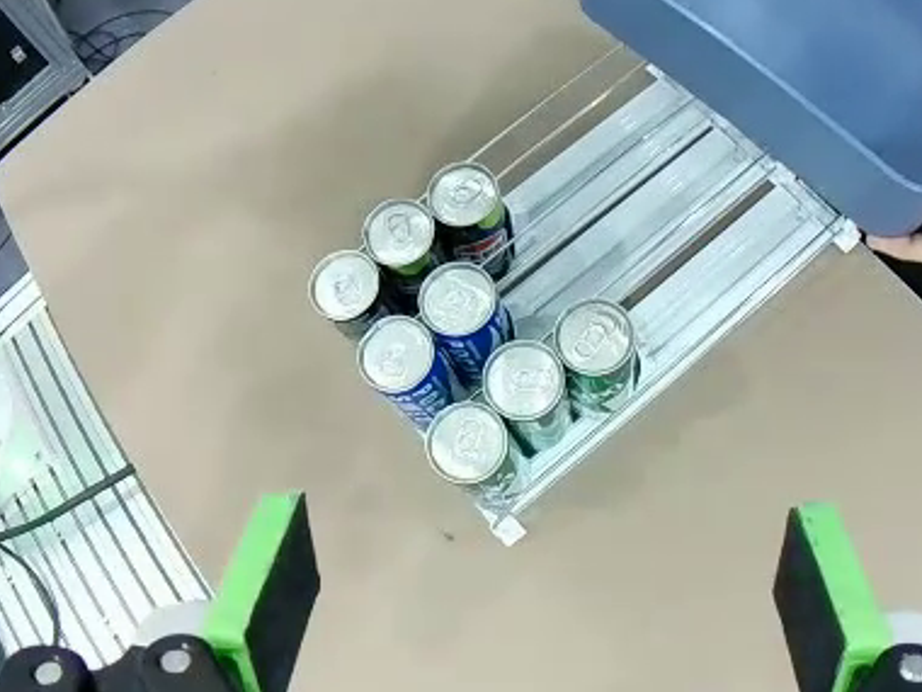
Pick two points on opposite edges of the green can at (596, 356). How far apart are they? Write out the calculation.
Real size ≈ 4.6 cm
Edge pixels: (564, 362), (635, 349)
Size in the image = sqrt((635 - 564)^2 + (362 - 349)^2) = 72 px
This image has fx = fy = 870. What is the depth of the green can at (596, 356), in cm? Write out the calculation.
Depth = focal length * real size / size in the image = 870 * 4.6 / 72 = 55.6 cm
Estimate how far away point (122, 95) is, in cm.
85.1
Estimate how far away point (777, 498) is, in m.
0.63
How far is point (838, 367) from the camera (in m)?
0.66
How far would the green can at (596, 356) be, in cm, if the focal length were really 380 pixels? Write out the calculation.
Depth = focal length * real size / size in the image = 380 * 4.6 / 72 = 24.3 cm
